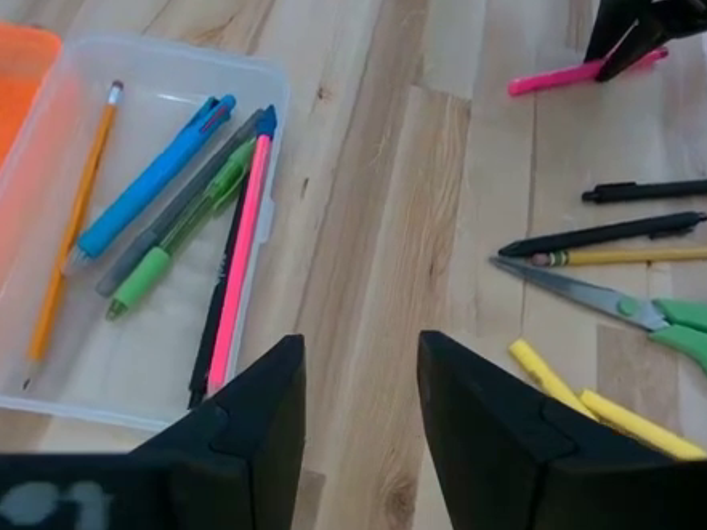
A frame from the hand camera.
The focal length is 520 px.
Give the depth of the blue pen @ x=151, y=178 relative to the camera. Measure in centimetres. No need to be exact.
28 centimetres.
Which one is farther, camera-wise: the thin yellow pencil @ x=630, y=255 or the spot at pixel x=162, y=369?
The thin yellow pencil @ x=630, y=255.
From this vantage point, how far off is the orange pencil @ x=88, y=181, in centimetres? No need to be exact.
28 centimetres.
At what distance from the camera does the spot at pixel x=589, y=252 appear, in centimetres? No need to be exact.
32 centimetres.
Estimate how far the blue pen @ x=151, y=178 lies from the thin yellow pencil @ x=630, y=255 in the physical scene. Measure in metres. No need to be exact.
0.28 metres.
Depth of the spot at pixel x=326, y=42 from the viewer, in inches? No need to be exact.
15 inches.
